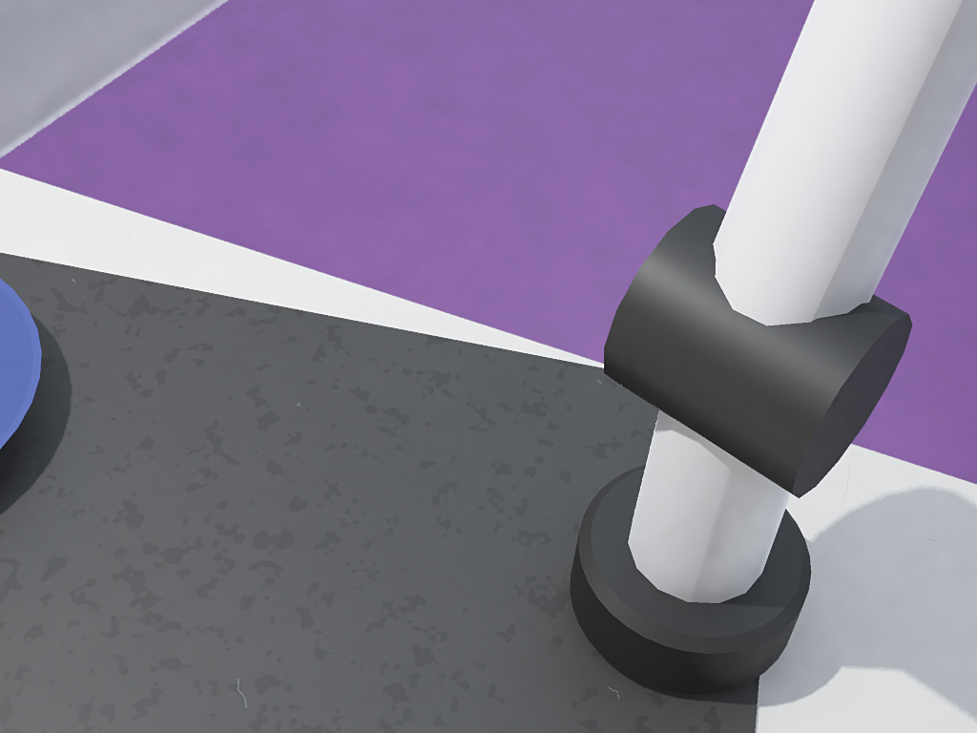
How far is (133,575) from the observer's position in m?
0.558

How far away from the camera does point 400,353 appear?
2.109ft

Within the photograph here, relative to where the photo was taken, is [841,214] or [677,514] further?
[677,514]

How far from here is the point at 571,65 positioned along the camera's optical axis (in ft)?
6.837

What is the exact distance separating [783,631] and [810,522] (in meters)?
0.081

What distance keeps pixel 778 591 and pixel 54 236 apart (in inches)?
14.01

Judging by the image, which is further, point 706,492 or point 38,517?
point 38,517

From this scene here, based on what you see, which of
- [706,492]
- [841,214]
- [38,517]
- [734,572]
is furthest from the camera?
[38,517]

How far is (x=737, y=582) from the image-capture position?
0.522 metres

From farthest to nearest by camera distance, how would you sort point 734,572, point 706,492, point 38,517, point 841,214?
1. point 38,517
2. point 734,572
3. point 706,492
4. point 841,214

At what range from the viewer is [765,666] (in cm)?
54.2

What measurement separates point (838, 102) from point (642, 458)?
238mm

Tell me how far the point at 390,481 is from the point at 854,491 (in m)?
0.187

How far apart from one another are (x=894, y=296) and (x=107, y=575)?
1.421 meters

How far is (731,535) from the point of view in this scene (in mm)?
498

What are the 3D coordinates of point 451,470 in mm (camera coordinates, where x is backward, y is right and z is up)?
(-603, -15, -41)

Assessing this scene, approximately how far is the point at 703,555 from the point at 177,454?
0.216 meters

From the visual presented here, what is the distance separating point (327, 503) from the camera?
1.926ft

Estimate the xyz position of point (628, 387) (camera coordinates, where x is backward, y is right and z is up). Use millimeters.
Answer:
(-471, 43, -7)

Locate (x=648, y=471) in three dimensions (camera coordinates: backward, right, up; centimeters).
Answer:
(-50.9, 5.4, -3.5)

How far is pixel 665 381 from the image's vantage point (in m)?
0.453

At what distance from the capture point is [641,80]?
2.073m

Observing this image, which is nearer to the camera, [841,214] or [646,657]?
[841,214]
